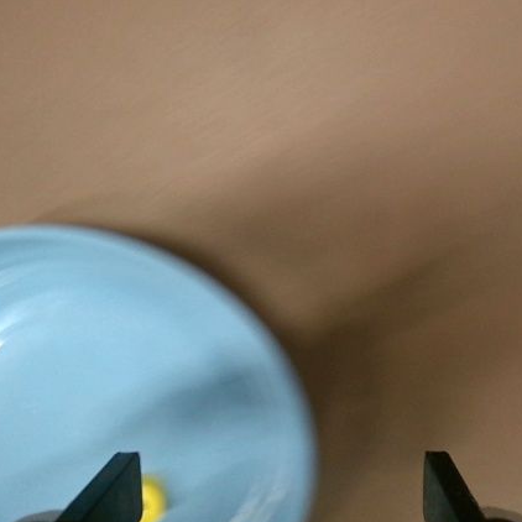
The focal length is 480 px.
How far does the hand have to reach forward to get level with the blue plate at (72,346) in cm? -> ~4.3 centimetres
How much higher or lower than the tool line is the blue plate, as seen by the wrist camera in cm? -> 3.0 centimetres up
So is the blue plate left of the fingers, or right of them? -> left
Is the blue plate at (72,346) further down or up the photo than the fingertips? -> up
